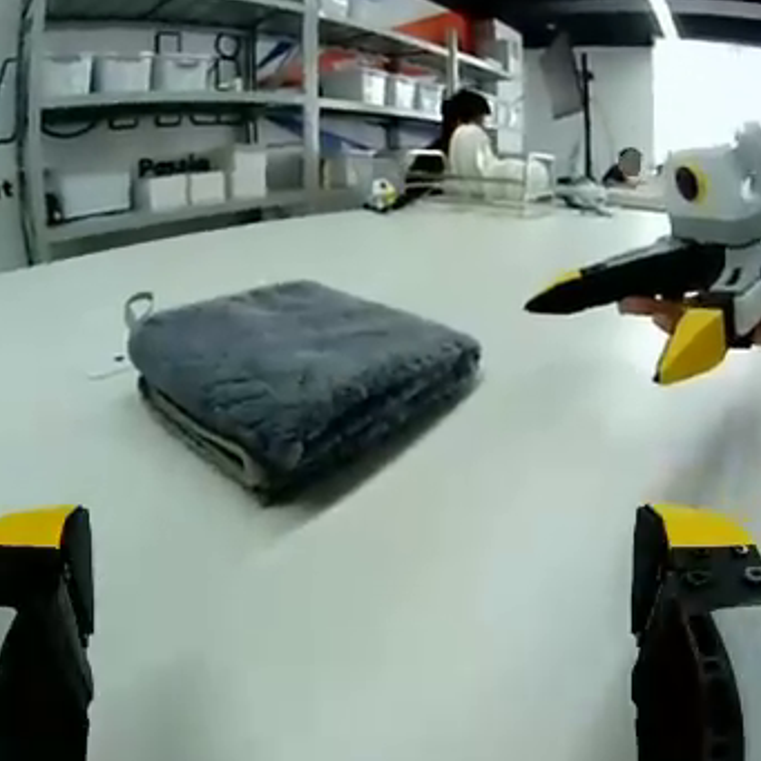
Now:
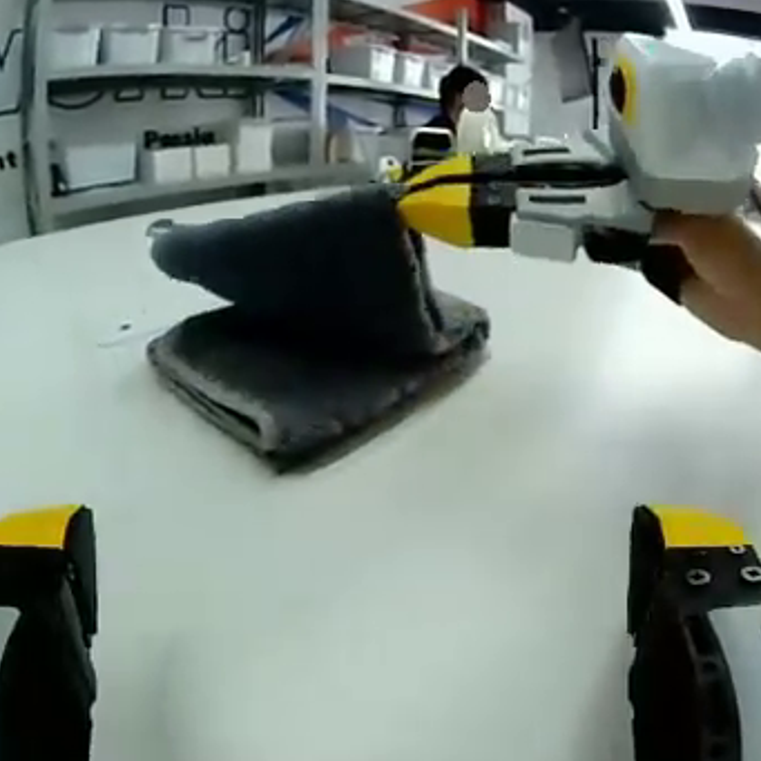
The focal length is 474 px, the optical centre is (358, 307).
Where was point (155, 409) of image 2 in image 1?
[145, 440]
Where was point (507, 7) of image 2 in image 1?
[496, 25]
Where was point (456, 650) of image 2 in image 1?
[456, 677]
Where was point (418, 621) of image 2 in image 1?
[416, 648]
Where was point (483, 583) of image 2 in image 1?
[483, 607]
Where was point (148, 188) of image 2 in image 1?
[144, 217]
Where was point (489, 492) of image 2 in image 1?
[489, 513]
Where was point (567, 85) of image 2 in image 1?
[558, 101]
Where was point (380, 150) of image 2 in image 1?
[374, 173]
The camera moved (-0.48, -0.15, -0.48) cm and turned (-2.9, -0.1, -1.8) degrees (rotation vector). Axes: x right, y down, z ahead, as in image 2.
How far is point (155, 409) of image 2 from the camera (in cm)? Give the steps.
In image 1: (145, 440)
Lens distortion: too large to triangulate
Estimated depth: about 26.1 cm
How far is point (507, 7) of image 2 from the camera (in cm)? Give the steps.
In image 1: (496, 25)
Lens distortion: too large to triangulate
Estimated depth: about 438.9 cm
